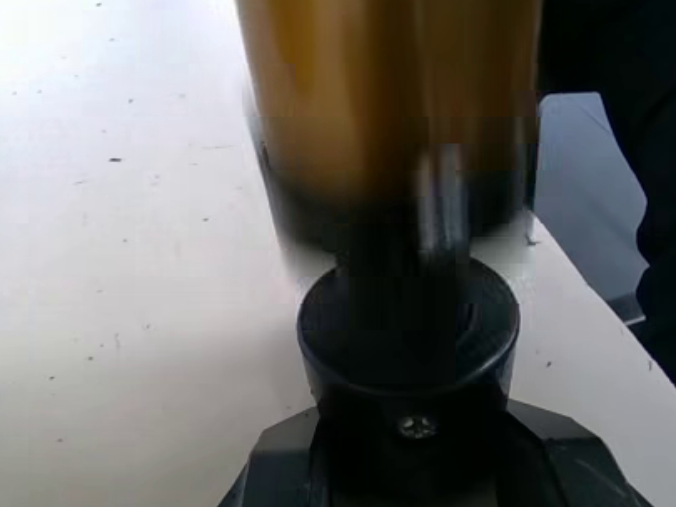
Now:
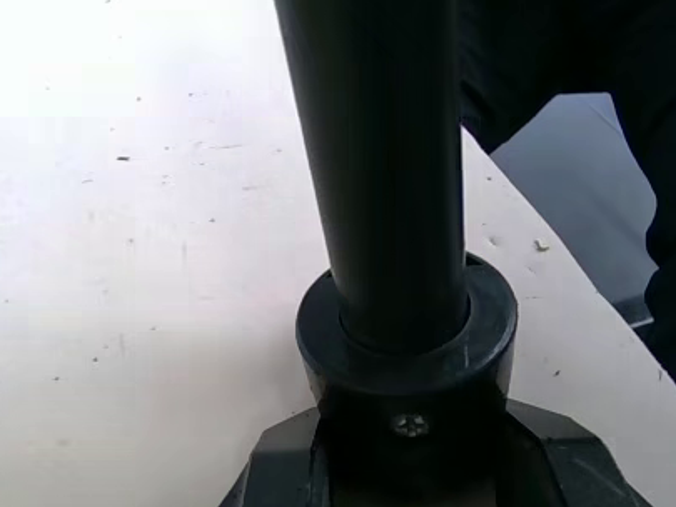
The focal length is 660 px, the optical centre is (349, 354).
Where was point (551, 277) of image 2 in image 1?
[543, 273]
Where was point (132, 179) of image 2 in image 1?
[125, 180]
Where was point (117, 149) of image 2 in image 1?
[109, 150]
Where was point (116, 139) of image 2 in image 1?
[107, 140]
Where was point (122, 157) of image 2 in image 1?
[114, 158]
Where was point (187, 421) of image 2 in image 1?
[184, 418]
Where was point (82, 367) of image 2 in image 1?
[78, 367]
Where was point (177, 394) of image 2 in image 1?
[173, 392]
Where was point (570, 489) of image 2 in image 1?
on the gripper
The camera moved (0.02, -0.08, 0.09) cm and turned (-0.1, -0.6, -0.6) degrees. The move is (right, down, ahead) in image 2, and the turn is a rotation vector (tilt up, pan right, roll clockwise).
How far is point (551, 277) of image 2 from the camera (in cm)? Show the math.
Match in image 1: (543, 273)
Lens distortion: small
With the camera's turn undone = (543, 273) rotated by (0.1, 0.6, 0.6) degrees = (551, 274)
Parallax in y = 274 - 277 = -3 px, too small to triangulate
Depth by eye ≈ 11.8 cm
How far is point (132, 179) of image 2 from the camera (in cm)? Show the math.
Match in image 1: (125, 180)
Lens distortion: small
With the camera's turn undone = (125, 180) rotated by (0.1, 0.6, 0.6) degrees = (134, 177)
Parallax in x = 134 - 132 = 2 px, too small to triangulate
Depth by eye ≈ 14.0 cm
